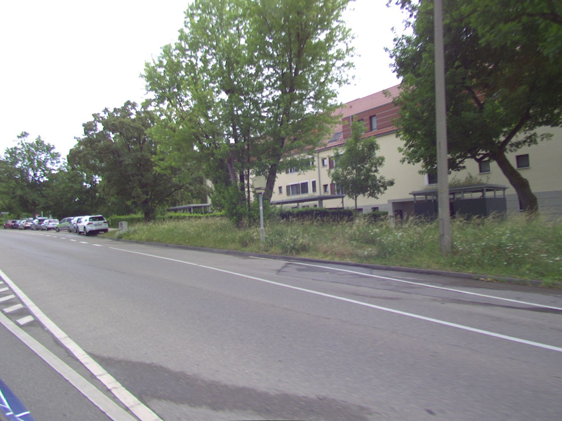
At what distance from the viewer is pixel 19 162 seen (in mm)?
61548

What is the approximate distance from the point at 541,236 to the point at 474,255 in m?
3.40

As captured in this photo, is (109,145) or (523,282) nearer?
(523,282)

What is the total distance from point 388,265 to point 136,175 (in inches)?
922

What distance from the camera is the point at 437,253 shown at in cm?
966

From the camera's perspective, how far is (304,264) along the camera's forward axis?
10.7 m

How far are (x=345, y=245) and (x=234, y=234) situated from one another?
6.85 m

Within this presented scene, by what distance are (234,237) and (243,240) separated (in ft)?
1.87

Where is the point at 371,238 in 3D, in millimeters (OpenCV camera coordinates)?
(3293, 991, 12810)

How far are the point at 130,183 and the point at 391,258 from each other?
23210 mm

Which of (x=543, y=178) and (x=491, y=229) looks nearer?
(x=491, y=229)

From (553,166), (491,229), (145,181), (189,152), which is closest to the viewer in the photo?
(491,229)

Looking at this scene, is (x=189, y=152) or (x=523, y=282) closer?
(x=523, y=282)

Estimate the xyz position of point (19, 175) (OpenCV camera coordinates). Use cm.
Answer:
(-4523, -583, 5940)

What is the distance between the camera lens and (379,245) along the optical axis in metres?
10.8

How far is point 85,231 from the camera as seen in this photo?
96.5ft

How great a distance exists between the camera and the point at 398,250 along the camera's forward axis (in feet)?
33.8

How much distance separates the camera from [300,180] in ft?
143

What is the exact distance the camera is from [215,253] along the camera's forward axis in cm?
1451

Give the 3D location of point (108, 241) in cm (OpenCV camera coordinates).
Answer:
(-1144, 203, 2294)

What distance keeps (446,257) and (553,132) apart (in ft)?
64.3

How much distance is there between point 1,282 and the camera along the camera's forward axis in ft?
26.7

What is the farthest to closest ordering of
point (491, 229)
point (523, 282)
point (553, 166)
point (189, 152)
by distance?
point (553, 166)
point (189, 152)
point (491, 229)
point (523, 282)
